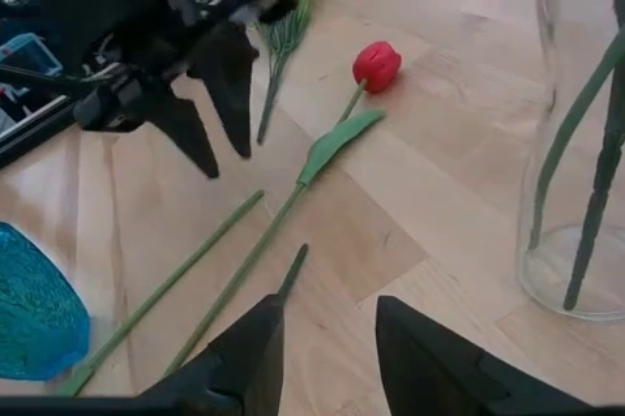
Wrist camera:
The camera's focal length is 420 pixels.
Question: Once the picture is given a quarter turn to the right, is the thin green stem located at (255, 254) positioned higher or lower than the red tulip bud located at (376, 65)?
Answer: higher

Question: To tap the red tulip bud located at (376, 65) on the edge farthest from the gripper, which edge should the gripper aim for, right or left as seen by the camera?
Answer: right

